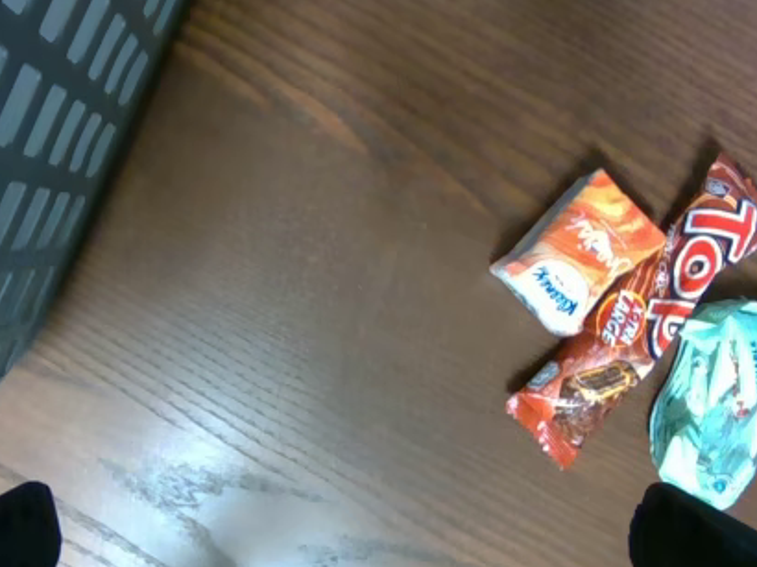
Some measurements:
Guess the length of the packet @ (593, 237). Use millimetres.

About 74 mm

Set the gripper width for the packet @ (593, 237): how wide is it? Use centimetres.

About 4.8 cm

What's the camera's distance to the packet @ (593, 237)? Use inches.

About 11.7 in

